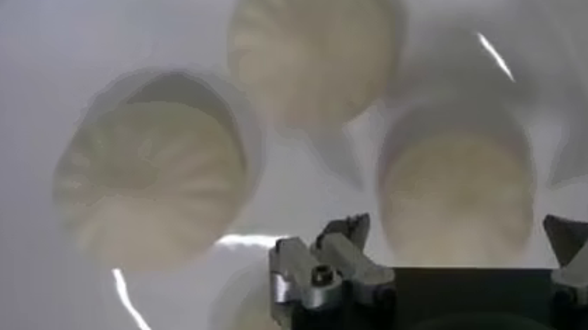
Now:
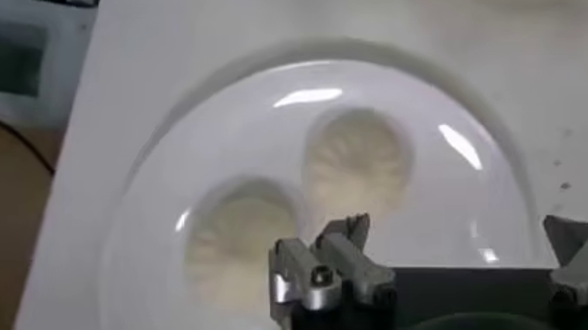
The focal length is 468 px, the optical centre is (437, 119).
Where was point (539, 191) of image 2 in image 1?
out of view
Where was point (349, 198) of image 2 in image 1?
[313, 93]
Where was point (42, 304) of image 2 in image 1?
out of view
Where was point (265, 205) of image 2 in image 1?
[179, 111]
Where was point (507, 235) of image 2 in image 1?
[560, 127]
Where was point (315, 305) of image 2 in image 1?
on the gripper
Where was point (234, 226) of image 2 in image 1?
[124, 144]
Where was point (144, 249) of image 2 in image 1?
[5, 191]
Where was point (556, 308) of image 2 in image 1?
on the gripper
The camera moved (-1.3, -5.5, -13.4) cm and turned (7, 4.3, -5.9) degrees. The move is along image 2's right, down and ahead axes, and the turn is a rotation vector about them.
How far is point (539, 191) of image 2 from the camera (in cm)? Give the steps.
Match in image 1: out of view, so can't triangulate
Depth ≈ 41.4 cm
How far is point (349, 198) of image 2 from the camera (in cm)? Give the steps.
Match in image 1: (313, 93)
Lens distortion: small
With the camera's turn undone = (313, 93) rotated by (-7, -4.3, 5.9) degrees = (275, 135)
Parallax in x = 275 - 349 = -74 px
Pixels from centre = 275 - 437 = -162 px
Depth = (focal length × move right - pixels from centre × move ahead) / parallax = (468 × (-1.3) - (-162) × (-13.4)) / (-74) = (-608.4 - 2170.8) / (-74) = -2779.2 / (-74) = 37.6 cm
